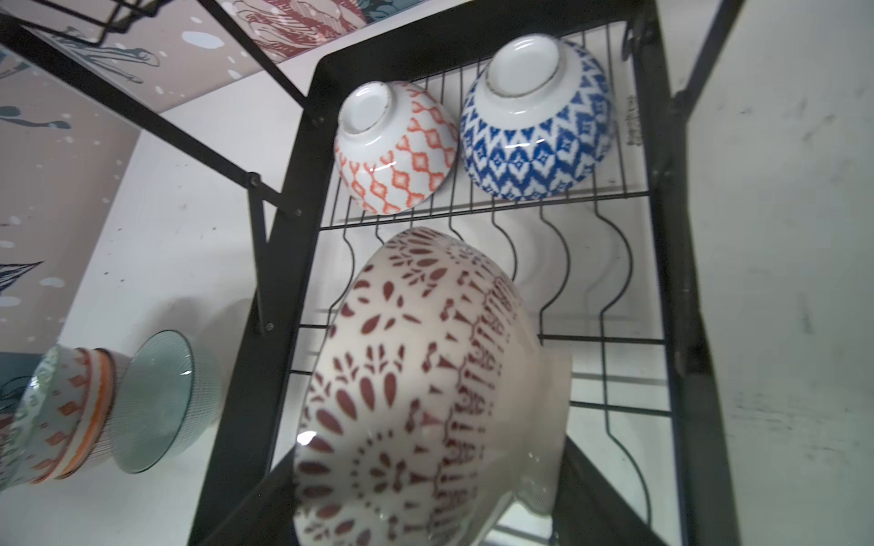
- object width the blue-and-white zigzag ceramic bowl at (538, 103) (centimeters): 10.1
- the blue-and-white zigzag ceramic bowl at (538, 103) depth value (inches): 7.5
